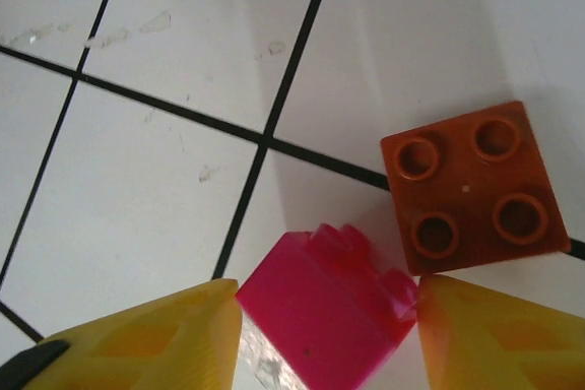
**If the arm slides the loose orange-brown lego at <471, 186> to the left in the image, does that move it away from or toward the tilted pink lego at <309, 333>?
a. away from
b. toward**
b. toward

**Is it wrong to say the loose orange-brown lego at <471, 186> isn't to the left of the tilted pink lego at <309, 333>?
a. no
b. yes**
a. no

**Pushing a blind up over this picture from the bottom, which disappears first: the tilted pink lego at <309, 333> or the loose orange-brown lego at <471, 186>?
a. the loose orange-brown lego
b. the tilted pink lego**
b. the tilted pink lego

